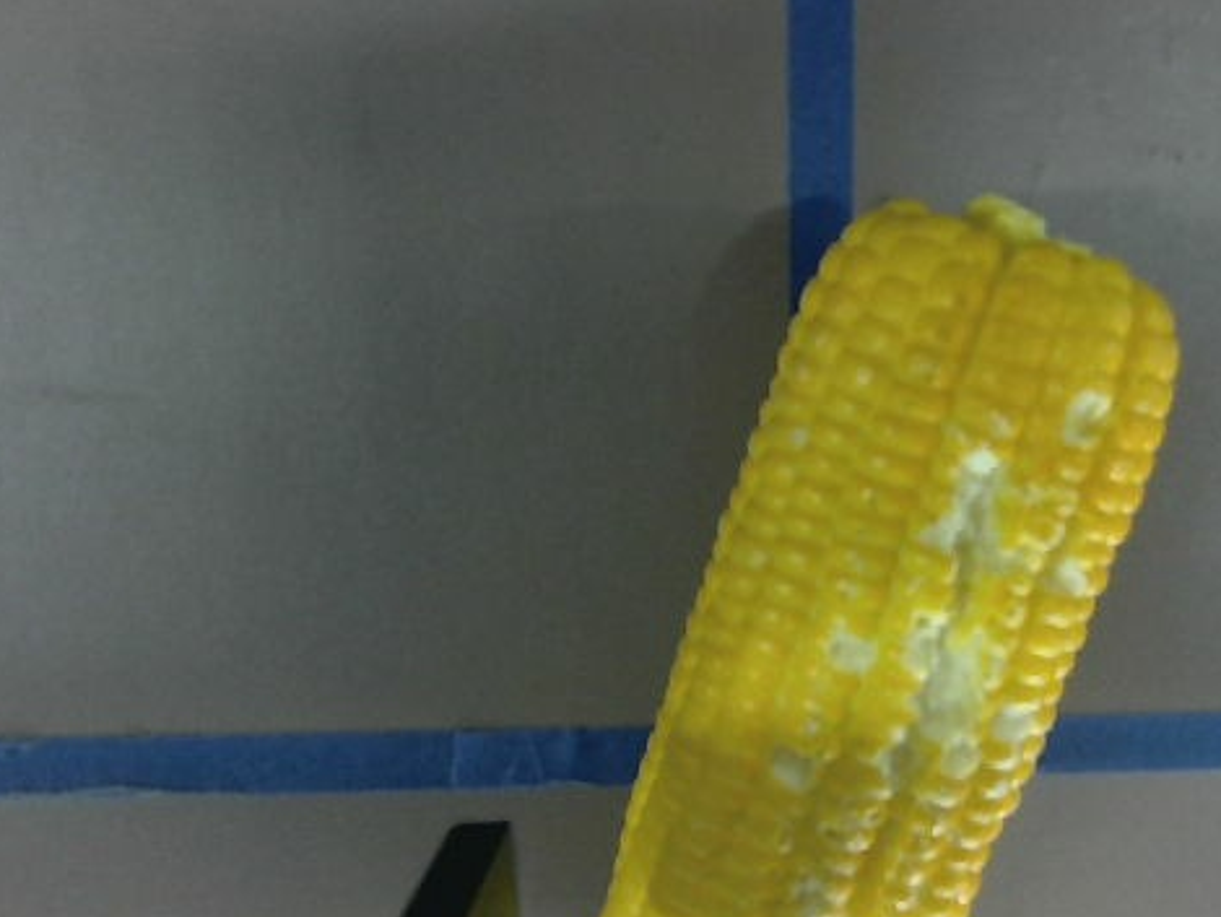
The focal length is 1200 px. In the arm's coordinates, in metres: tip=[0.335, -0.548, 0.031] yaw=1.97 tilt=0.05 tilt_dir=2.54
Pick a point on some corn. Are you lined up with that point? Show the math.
Corn: at (949, 458)
Going straight down, the gripper lands at: (874, 842)
Offset right in the image ~ 0.008 m
Offset up in the image ~ 0.053 m
Image right, in the arm's axes = (cos(yaw), sin(yaw)) = (cos(1.97), sin(1.97)) = (-0.389, 0.921)
Image up, in the arm's axes = (-sin(yaw), cos(yaw)) = (-0.921, -0.389)
Move = offset right * image right + offset up * image up = 0.008 * (-0.389, 0.921) + 0.053 * (-0.921, -0.389) = (-0.052, -0.013) m
Goal = tip + move = (0.335, -0.548) + (-0.052, -0.013) = (0.283, -0.561) m
Length of the move = sqrt((-0.052)**2 + (-0.013)**2) = 0.054 m
Lined up (within 0.02 m)? 0.054 >= 0.02, so no
